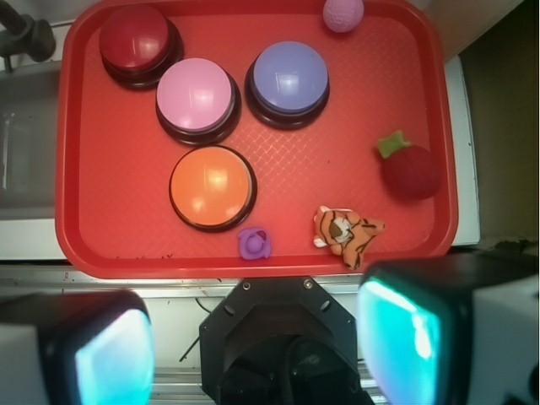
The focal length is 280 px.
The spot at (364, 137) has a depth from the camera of 0.29m.
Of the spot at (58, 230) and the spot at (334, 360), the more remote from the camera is the spot at (58, 230).
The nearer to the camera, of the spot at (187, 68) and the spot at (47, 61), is the spot at (187, 68).
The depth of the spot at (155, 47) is 0.27m.
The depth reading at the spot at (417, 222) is 0.29m.
